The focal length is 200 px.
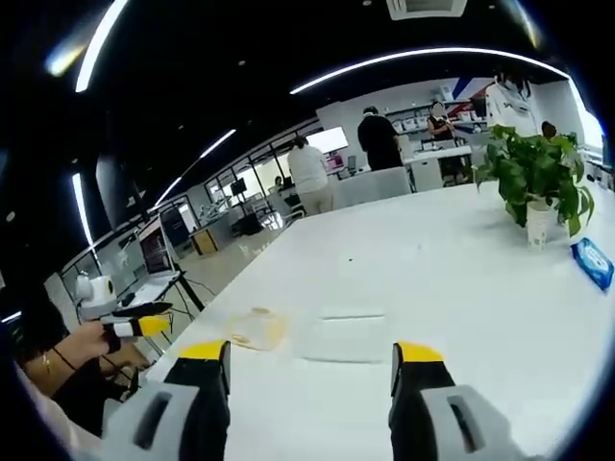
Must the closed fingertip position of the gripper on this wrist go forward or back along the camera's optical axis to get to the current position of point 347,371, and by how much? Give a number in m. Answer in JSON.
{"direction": "forward", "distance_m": 0.150}

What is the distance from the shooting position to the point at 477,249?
385mm

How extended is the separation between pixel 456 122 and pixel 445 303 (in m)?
4.301

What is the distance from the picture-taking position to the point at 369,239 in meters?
0.679

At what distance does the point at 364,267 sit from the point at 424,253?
17.2 cm

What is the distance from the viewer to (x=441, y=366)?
0.066 metres

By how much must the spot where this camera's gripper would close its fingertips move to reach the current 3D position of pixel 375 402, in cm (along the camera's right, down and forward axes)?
(8.1, 16.3, 7.9)

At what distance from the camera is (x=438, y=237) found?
20.18 inches

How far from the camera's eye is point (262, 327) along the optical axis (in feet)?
1.491

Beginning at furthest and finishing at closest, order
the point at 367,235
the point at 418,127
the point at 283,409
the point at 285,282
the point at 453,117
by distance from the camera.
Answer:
the point at 418,127 → the point at 453,117 → the point at 367,235 → the point at 285,282 → the point at 283,409

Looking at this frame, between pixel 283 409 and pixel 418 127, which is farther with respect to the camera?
pixel 418 127

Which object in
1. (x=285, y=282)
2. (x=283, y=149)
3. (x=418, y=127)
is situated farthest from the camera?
(x=283, y=149)

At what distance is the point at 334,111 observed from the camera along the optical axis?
3845mm

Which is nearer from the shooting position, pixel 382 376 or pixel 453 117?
pixel 382 376

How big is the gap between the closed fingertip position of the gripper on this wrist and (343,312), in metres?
0.303

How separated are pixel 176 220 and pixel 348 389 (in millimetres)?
6145

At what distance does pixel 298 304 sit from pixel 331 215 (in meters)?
0.730

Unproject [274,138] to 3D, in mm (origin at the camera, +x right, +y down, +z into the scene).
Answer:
(-875, -2733, 4537)

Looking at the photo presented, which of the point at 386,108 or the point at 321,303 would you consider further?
the point at 386,108

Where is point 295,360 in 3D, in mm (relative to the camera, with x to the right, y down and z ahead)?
(-25, 213, 334)

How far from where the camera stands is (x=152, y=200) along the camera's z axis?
4423mm

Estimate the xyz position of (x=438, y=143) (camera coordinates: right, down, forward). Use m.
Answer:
(2.229, -1.773, 2.603)

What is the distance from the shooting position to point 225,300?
65.8cm

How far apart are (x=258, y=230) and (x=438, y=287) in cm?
439.7

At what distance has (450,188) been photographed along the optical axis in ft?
2.774

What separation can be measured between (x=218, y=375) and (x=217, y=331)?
51.3cm

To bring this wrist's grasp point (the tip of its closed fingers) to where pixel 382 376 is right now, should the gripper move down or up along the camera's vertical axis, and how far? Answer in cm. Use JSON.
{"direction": "down", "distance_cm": 14.0}
